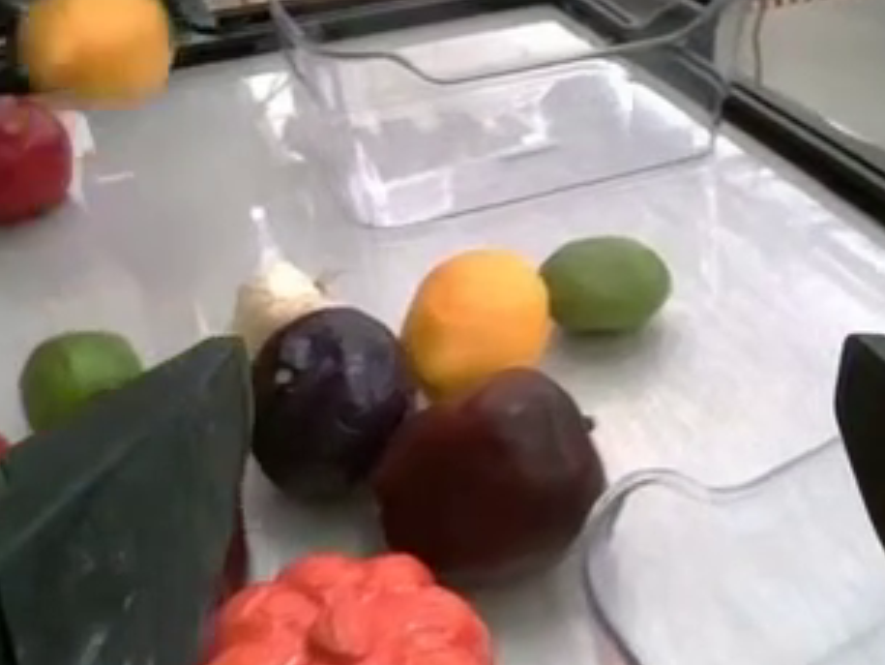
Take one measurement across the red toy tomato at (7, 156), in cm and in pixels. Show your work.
True size ≈ 6.9 cm
Edges: (7, 97), (7, 222)
Size in the image = 222 - 97 = 125 px
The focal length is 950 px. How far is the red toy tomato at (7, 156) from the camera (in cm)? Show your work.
Depth = focal length * true size / size in the image = 950 * 6.9 / 125 = 52.4 cm
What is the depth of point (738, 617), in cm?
29.8
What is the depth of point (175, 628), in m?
0.09
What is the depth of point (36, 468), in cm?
7.3
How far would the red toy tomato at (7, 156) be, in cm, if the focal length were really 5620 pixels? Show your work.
Depth = focal length * true size / size in the image = 5620 * 6.9 / 125 = 310.2 cm
